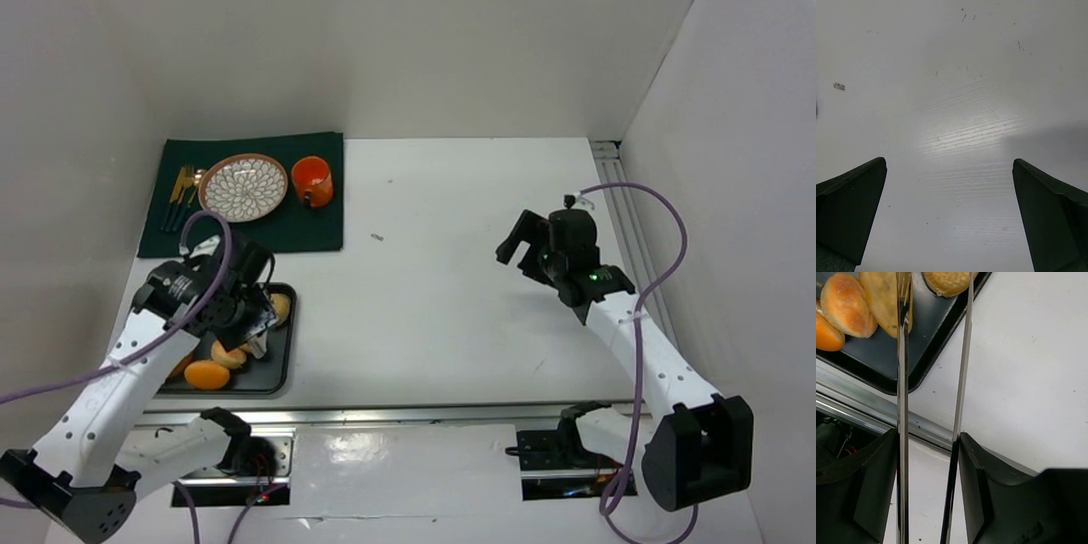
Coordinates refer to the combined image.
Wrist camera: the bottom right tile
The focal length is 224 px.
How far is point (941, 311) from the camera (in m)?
0.288
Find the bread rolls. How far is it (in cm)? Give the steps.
Location: (846, 306)
Opposite edges: (825, 316), (865, 300)
Span in pixels = sqrt((865 - 825)^2 + (316 - 300)^2) = 43 px
Actual span: about 4.5 cm
Distance = focal length * actual span / span in pixels = 224 * 4.5 / 43 = 23.4 cm
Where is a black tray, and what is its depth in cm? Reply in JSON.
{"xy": [942, 334], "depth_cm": 28.9}
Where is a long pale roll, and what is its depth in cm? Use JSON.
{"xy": [883, 300], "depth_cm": 22.5}
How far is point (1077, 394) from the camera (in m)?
0.368
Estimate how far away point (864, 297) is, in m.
0.236
